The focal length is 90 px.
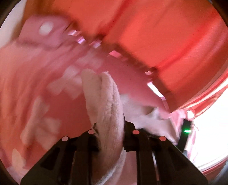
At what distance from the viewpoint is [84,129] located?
175 millimetres

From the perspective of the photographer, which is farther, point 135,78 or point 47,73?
point 135,78

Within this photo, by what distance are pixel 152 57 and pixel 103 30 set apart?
0.282 m

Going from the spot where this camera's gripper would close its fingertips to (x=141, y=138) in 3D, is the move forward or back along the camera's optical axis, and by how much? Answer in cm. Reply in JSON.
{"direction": "back", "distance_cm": 6.1}

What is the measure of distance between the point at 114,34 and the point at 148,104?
345 mm

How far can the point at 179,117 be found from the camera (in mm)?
502

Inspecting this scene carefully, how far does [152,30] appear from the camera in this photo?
0.916 feet

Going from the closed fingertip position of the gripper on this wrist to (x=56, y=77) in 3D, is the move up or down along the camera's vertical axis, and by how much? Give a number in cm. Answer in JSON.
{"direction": "up", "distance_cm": 7.9}

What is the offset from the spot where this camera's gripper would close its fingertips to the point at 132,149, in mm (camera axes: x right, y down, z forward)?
(18, 18, -61)

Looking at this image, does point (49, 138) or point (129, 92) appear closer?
point (49, 138)

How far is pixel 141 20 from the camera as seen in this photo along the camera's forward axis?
0.821 feet

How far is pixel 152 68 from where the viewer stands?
48.3 centimetres

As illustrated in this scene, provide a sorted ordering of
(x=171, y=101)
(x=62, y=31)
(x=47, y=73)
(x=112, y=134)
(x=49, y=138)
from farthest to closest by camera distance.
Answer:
(x=171, y=101), (x=62, y=31), (x=47, y=73), (x=49, y=138), (x=112, y=134)

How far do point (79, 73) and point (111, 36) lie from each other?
24.0cm

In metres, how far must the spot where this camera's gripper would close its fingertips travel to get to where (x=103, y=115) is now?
0.046

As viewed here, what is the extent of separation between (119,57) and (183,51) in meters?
0.350

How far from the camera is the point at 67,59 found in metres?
0.258

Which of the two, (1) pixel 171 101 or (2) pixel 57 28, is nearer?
(2) pixel 57 28

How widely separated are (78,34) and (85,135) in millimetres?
429

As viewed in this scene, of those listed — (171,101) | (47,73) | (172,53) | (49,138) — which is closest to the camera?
(49,138)

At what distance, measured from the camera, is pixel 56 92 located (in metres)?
0.182

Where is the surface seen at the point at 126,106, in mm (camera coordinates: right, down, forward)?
(39, 43, 278)

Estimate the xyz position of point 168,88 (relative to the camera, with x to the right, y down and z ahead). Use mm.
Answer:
(334, -27, 472)

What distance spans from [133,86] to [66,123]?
0.946 ft

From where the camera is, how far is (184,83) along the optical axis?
0.402m

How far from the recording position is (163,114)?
0.385 m

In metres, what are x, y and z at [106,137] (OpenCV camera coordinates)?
(-0.007, 0.042, 0.076)
